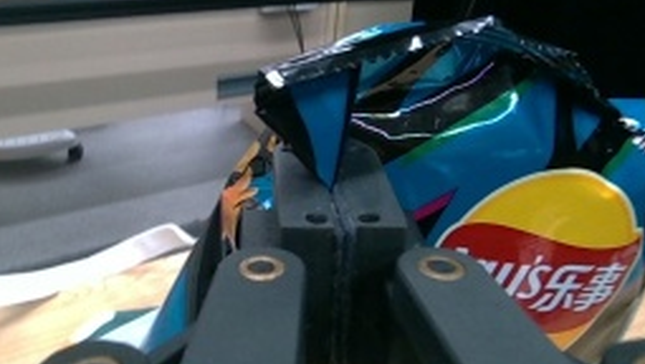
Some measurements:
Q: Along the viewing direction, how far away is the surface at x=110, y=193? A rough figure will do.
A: 1.7 metres
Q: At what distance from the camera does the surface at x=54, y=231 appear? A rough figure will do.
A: 1.5 metres
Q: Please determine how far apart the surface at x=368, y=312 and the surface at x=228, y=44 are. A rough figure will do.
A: 1.5 metres
